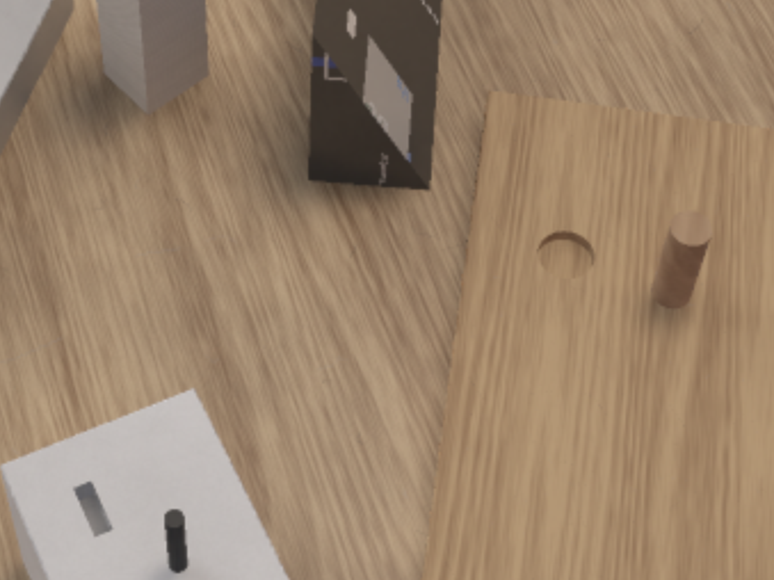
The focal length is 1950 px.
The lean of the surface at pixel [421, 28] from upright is 28°.
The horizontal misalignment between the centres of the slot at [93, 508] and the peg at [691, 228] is 179 mm.
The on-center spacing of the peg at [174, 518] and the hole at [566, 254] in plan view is 156 mm.
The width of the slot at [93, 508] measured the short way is 5 mm.
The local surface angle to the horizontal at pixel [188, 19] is 90°.
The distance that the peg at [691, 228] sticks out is 32 mm.
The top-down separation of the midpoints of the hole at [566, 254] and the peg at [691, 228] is 32 mm.
